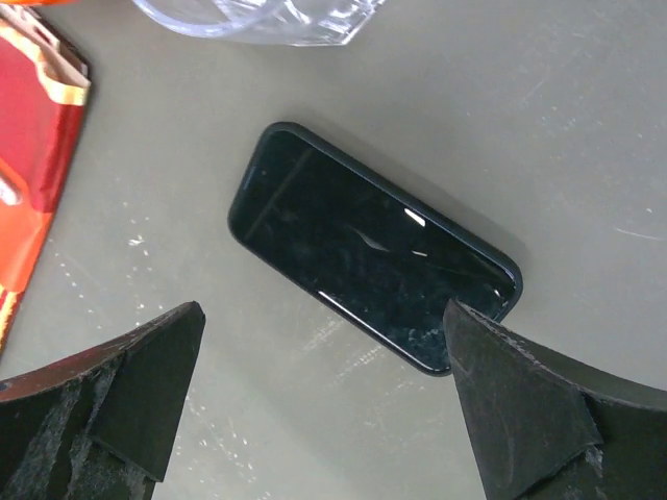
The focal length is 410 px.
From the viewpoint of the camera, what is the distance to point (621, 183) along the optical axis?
0.558 ft

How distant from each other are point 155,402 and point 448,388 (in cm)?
16.6

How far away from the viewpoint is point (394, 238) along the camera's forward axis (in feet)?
0.657

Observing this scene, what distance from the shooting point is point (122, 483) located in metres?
0.092

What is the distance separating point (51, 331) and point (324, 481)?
0.260m

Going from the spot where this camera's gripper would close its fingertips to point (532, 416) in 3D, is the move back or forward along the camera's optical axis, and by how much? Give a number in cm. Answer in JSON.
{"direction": "back", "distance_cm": 6.3}

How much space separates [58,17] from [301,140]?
0.181m

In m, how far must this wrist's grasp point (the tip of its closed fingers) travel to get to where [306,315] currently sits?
0.100

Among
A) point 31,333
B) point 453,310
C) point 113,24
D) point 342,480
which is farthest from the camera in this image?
point 31,333

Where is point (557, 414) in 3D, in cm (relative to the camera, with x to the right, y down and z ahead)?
(4.2, 3.0, 7.7)

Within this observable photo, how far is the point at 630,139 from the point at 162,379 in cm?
19.4

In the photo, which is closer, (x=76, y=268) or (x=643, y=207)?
(x=643, y=207)

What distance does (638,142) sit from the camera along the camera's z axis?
16.4 centimetres

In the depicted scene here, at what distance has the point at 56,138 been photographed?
10.13 inches

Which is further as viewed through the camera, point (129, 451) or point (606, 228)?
point (606, 228)

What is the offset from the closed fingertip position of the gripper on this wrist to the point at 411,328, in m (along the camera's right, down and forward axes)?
(0.044, 0.019, 0.063)

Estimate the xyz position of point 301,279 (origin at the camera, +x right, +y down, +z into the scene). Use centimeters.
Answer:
(-1.8, 1.5, 22.7)

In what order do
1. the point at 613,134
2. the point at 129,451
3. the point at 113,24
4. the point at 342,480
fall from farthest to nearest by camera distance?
the point at 342,480, the point at 113,24, the point at 613,134, the point at 129,451

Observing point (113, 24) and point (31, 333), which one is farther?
point (31, 333)

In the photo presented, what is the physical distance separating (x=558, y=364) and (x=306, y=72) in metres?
0.175

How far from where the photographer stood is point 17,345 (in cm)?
37.0

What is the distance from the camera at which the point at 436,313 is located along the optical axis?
0.204m

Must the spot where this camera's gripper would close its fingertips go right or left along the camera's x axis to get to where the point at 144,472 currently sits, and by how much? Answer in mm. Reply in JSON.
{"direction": "left", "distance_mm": 44}

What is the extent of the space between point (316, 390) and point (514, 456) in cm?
17.9

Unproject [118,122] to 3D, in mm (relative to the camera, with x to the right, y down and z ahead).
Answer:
(-136, -83, 256)

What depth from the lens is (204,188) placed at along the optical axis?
0.808ft

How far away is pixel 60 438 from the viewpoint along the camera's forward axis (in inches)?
2.80
